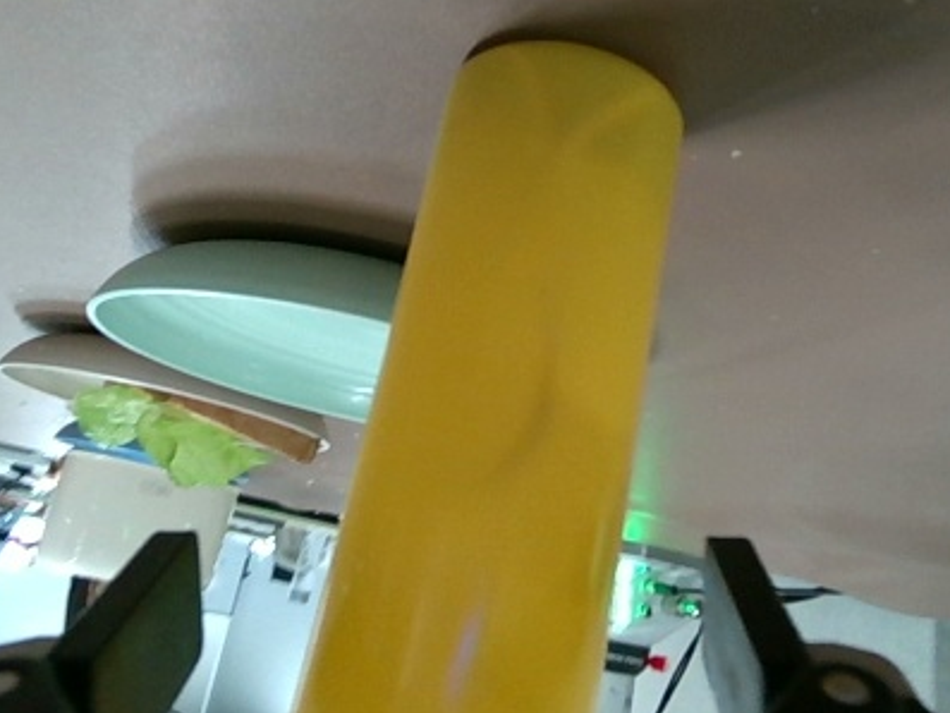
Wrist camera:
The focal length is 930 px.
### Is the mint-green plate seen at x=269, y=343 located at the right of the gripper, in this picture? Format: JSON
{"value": false}

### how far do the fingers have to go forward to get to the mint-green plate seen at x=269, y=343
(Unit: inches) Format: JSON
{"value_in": 9.8}

